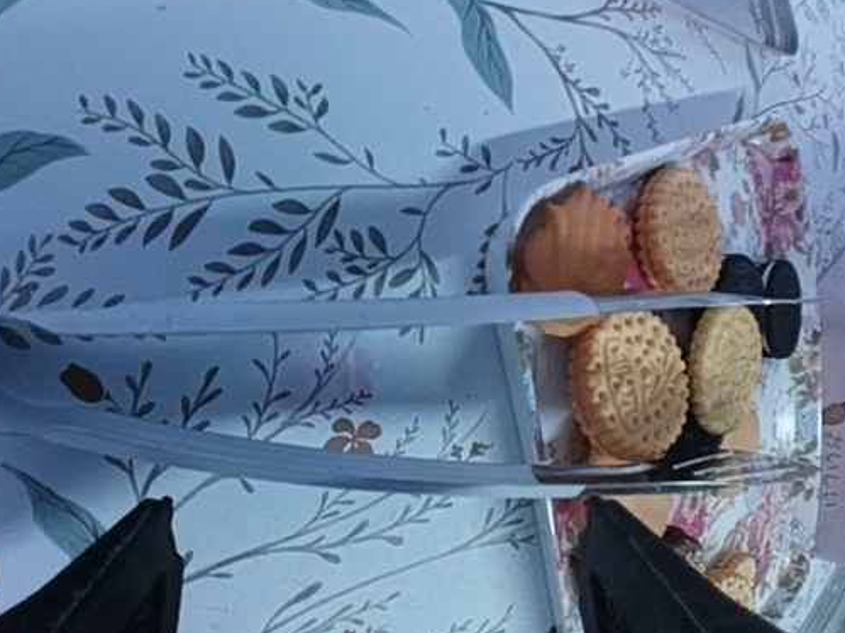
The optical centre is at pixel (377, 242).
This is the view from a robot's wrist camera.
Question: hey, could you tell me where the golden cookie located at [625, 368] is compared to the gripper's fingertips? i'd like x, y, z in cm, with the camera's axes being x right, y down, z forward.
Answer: (7.2, -1.5, 6.2)

